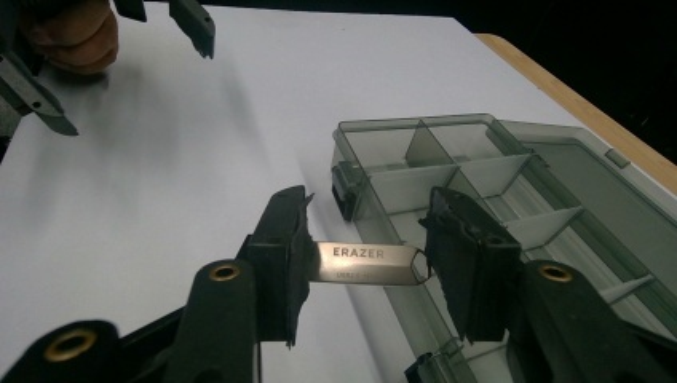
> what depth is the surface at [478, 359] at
The depth is 0.176 m.
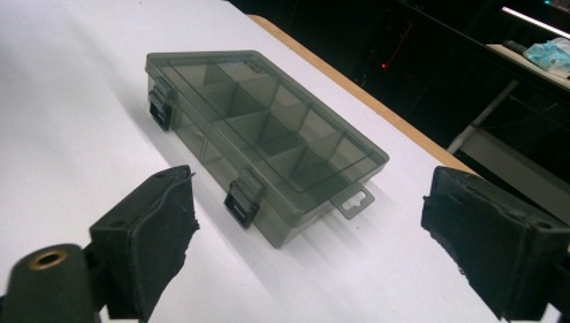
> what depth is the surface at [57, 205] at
The depth is 0.179 m.
